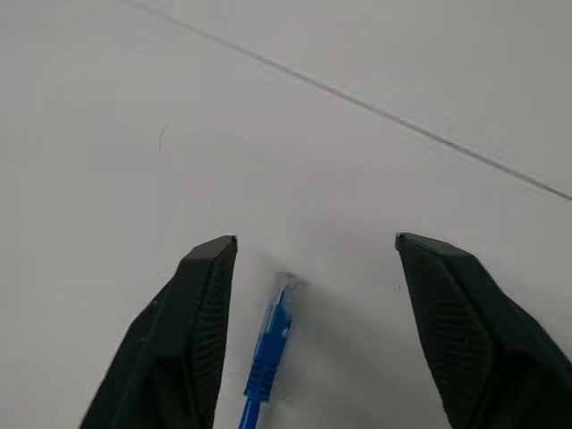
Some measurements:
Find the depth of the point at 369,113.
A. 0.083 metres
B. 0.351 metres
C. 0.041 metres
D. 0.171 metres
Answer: D
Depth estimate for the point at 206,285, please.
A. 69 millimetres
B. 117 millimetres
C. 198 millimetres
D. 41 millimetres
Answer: A
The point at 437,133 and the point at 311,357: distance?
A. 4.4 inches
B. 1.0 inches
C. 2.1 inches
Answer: A
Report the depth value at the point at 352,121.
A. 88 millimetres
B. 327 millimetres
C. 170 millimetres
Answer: C
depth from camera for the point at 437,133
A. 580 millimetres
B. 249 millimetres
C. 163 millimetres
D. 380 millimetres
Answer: C
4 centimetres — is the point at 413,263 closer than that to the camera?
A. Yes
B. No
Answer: B
